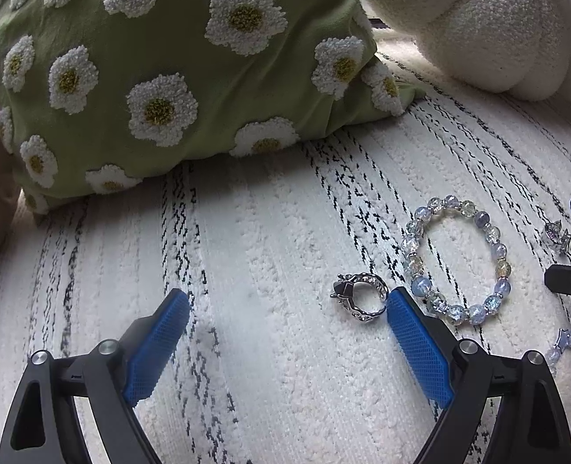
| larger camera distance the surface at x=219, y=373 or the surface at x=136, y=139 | the surface at x=136, y=139 |
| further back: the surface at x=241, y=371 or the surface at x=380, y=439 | the surface at x=241, y=371 |
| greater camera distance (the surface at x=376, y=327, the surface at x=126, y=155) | the surface at x=126, y=155 |
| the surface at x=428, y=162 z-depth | 166 millimetres |
